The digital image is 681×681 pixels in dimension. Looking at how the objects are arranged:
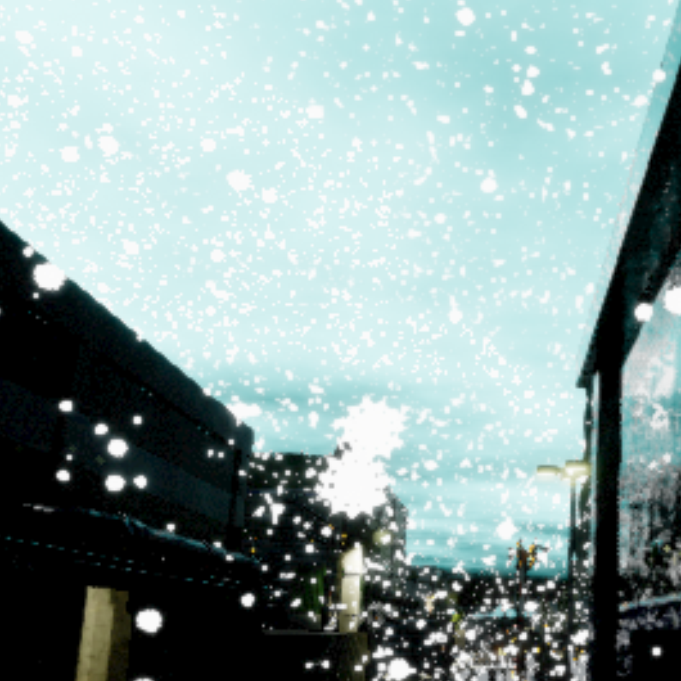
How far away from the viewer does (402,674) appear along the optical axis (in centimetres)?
609

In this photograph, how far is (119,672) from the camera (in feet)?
45.5

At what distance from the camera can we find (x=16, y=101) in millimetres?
10158

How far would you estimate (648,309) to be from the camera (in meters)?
6.15

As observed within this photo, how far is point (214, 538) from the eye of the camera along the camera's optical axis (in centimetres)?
2682

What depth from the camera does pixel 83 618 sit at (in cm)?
1426

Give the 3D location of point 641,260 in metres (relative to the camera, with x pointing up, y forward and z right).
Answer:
(1.20, 12.07, 4.50)

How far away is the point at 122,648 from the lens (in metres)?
14.0

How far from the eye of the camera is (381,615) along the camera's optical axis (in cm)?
6160

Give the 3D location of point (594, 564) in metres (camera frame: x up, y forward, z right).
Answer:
(-4.47, 15.48, 5.06)

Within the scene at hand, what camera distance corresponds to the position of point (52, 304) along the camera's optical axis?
17688 millimetres
